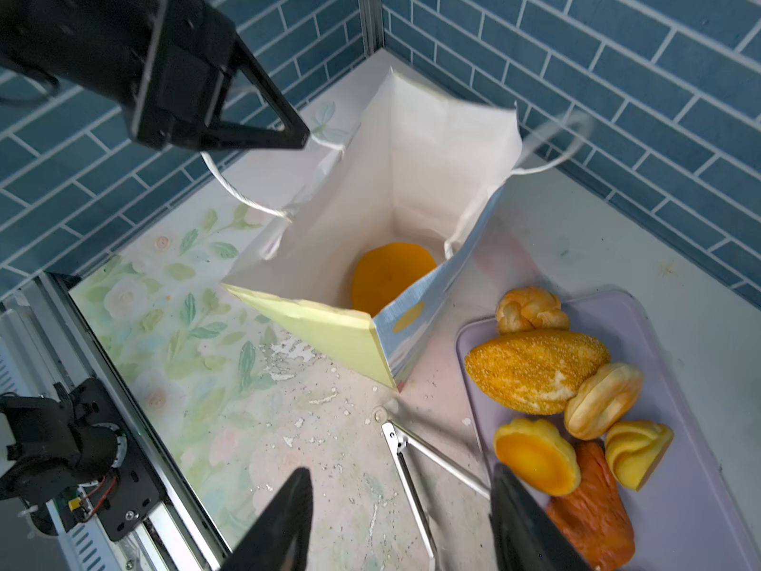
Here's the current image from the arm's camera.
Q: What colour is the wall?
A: The wall is blue with pale lines between the bricks.
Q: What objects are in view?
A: Paper bag, breads, tray, metal tongs, robot grippers, table
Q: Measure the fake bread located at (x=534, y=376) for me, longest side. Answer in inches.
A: 5.7
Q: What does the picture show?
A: Robot grippers are over a table with an open paper bag, metal tongs and a tray of assorted breads.
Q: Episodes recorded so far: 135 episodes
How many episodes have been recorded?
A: 135 episodes
